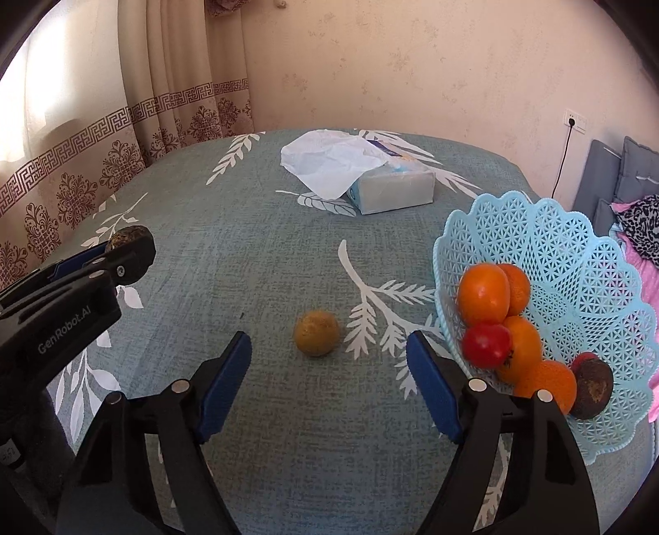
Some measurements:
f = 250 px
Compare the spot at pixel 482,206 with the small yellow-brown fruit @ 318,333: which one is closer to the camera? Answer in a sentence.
The small yellow-brown fruit @ 318,333 is nearer the lens.
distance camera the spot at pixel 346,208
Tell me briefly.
Approximately 0.265 metres.
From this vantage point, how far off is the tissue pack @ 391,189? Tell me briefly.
0.239 metres.
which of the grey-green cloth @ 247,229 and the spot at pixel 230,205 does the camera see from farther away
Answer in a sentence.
The spot at pixel 230,205 is deeper.
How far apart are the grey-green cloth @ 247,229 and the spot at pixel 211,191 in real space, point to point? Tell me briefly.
Approximately 0.131 metres.
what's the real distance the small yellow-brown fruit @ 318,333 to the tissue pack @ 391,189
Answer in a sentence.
That's roughly 0.167 metres.
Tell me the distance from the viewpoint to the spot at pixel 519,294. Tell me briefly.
0.131 metres or so.
